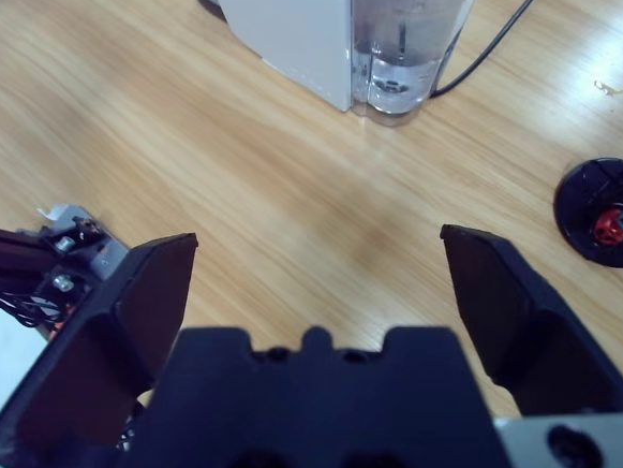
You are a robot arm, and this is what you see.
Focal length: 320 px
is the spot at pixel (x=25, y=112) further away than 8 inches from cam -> yes
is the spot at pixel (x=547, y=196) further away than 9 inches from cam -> yes
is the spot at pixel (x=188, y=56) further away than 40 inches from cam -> no
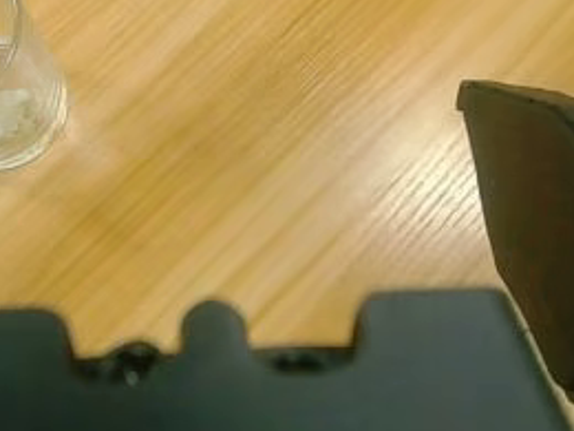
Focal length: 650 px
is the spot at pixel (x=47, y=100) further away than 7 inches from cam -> yes
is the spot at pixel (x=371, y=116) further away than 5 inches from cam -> yes
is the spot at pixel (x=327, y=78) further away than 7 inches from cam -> yes
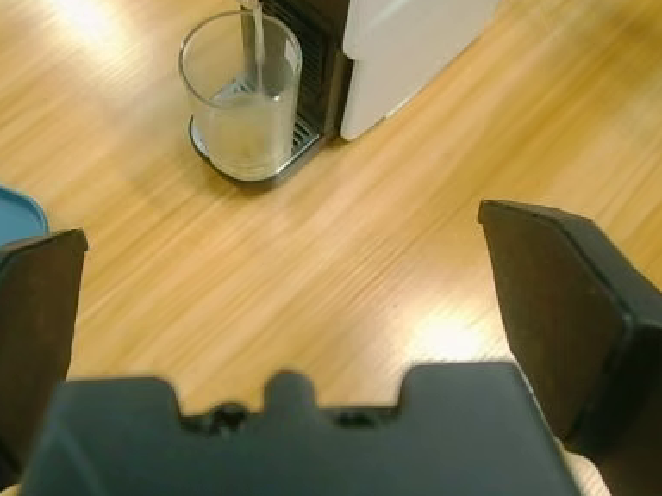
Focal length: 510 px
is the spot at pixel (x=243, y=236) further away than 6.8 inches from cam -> yes
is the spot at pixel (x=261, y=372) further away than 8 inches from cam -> yes
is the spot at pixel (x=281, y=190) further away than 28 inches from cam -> no
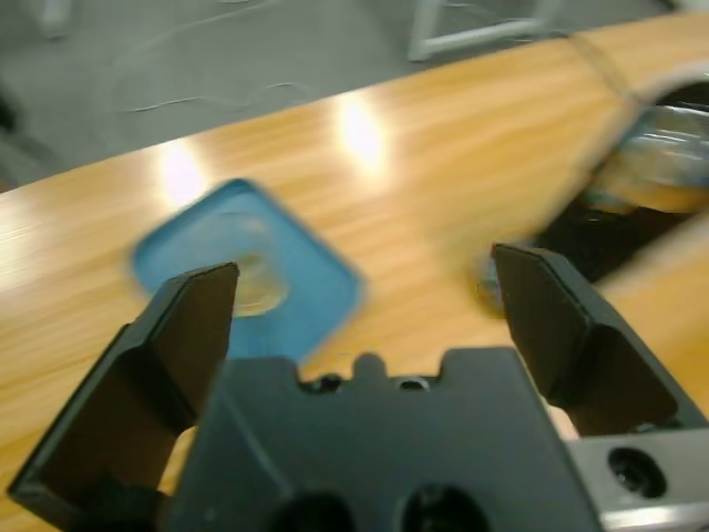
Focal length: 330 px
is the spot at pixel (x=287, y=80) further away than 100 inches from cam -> no
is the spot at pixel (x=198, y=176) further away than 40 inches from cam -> no
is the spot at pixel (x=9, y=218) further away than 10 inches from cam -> yes
